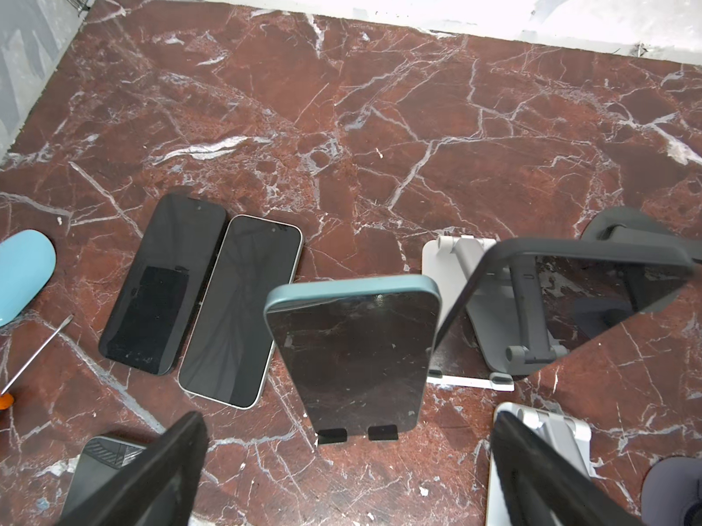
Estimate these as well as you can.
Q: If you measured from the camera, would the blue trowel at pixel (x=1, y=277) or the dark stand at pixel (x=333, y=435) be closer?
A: The closer one is the dark stand.
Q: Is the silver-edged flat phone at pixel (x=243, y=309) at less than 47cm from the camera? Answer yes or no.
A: Yes.
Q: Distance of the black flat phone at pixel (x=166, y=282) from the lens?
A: The camera is 25.9cm from the black flat phone at pixel (x=166, y=282).
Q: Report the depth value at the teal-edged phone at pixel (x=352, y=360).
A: I'd say 13.9cm.
